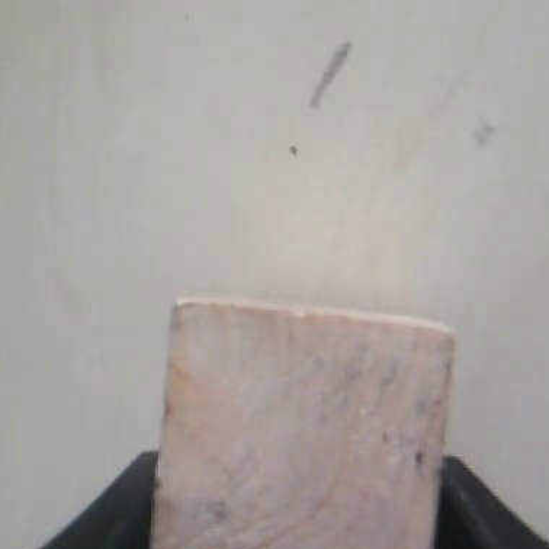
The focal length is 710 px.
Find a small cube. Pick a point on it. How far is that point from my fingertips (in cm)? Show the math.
Where the fingertips would meet: at (307, 506), depth ≈ 12.0 cm
Small cube: at (305, 421), depth ≈ 9.2 cm
Forward = object depth − fingertip depth = 9.2 − 12.0 = -2.8 cm
Right of the fingertips ≈ -0.1 cm
Down from the fingertips ≈ -1.8 cm
Distance = √(forward² + right² + down²) = √((-2.8)² + (-0.1)² + (-1.8)²) = 3.3 cm
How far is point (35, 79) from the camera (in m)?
0.148
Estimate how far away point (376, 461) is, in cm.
9.1
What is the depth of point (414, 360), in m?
0.092
